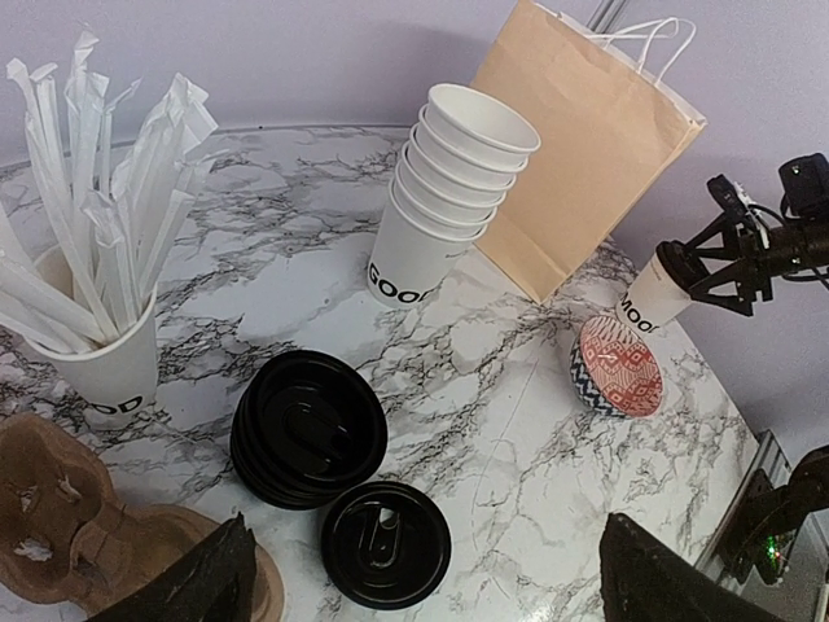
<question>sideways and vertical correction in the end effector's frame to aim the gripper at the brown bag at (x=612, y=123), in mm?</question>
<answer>You'd move 172 mm right and 105 mm up.</answer>
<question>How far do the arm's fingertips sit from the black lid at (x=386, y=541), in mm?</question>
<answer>213 mm away.</answer>
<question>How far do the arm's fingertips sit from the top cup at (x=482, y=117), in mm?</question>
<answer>308 mm away.</answer>
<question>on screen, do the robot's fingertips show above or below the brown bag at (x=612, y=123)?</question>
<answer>In the image, the robot's fingertips are below the brown bag at (x=612, y=123).</answer>
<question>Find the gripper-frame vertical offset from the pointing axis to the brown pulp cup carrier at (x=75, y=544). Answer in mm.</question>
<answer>Go 99 mm down.</answer>
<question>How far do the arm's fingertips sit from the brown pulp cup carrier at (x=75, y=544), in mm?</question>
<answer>224 mm away.</answer>
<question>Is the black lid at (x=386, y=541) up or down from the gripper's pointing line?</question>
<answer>You'd move down.</answer>
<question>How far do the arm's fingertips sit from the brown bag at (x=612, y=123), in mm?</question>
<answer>388 mm away.</answer>
